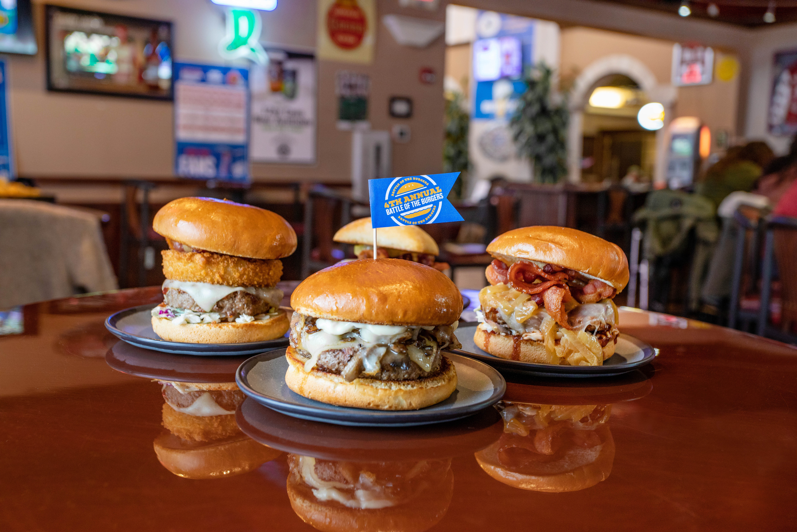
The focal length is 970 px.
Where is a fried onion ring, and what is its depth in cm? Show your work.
Pixel: (220, 269)
Endpoints: (164, 264), (280, 274)
Apparent size = √((280 - 164)² + (274 - 264)²) = 116 px
Real size ≈ 10.1 cm
Distance from the camera = focal length · real size / apparent size = 970 · 10.1 / 116 = 84.5 cm
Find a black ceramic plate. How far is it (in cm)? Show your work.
Pixel: (300, 407)
Endpoints: (240, 388), (500, 397)
Apparent size = √((500 - 240)² + (397 - 388)²) = 260 px
Real size ≈ 17.6 cm
Distance from the camera = focal length · real size / apparent size = 970 · 17.6 / 260 = 65.7 cm
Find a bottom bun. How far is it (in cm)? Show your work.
Pixel: (370, 387)
Endpoints: (285, 382), (453, 392)
Apparent size = √((453 - 285)² + (392 - 382)²) = 168 px
Real size ≈ 11.1 cm
Distance from the camera = focal length · real size / apparent size = 970 · 11.1 / 168 = 64.1 cm
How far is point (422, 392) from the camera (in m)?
0.642
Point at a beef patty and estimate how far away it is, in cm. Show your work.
Pixel: (387, 362)
Endpoints: (292, 346), (461, 346)
Apparent size = 461 - 292 = 169 px
Real size ≈ 11.3 cm
Distance from the camera = focal length · real size / apparent size = 970 · 11.3 / 169 = 64.9 cm
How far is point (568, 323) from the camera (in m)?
0.789
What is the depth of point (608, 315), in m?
0.799
